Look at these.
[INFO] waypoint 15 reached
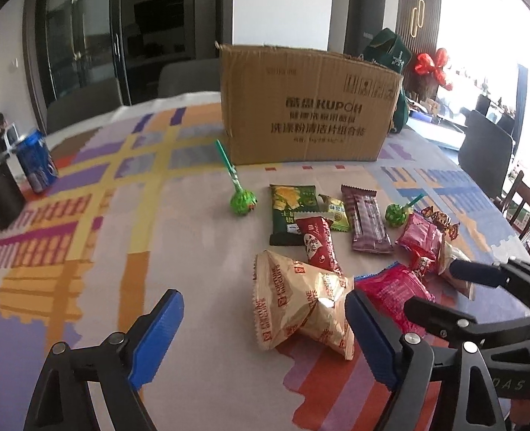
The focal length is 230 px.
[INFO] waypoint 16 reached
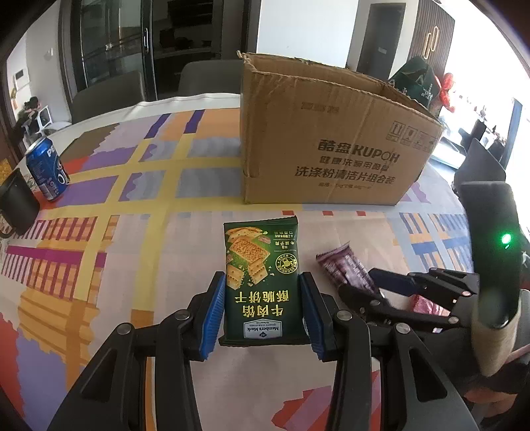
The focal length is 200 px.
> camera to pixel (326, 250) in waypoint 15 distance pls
174 mm
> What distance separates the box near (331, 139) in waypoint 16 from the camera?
168 mm
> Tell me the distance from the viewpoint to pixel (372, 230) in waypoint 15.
211 mm
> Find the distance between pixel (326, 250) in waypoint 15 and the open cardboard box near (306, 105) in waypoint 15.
174 mm
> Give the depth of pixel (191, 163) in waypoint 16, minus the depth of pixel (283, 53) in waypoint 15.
86 mm
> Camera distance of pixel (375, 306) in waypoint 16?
116 mm
